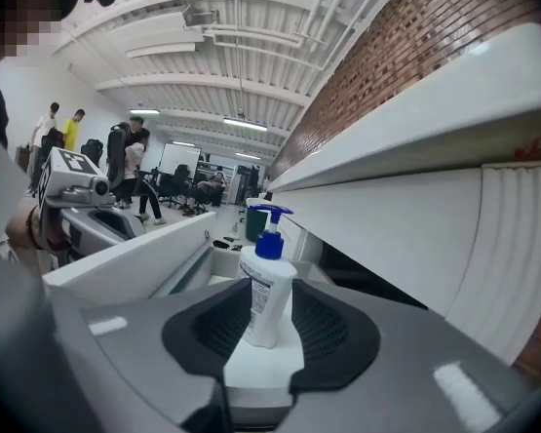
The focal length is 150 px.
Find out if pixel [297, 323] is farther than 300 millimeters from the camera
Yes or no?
No.
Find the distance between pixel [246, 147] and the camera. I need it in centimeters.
444.3 centimeters.
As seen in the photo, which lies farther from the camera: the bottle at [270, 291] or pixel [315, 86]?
Pixel [315, 86].
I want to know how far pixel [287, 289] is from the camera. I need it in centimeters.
14.0 centimeters.
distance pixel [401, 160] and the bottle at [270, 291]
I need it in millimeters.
163 millimeters.
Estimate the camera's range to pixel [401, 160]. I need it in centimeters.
8.5 centimeters.
